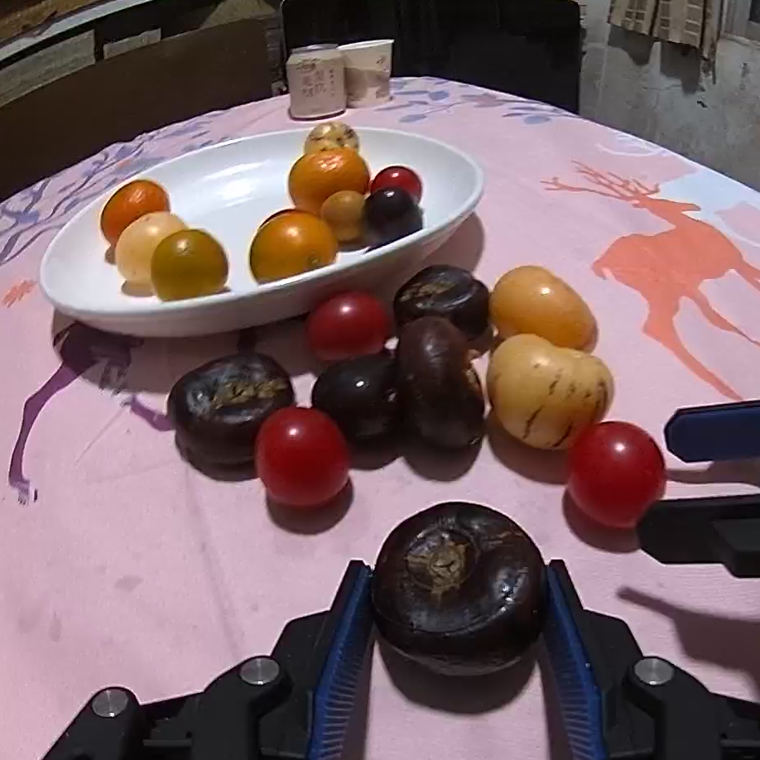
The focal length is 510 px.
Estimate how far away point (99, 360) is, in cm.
19.6
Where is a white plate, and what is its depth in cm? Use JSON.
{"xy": [229, 186], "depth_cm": 30.8}
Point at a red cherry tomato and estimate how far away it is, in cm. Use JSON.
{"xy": [616, 463], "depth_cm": 13.5}
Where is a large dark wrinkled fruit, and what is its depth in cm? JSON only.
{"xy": [459, 575], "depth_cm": 10.7}
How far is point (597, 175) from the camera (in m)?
0.346
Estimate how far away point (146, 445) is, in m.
0.164
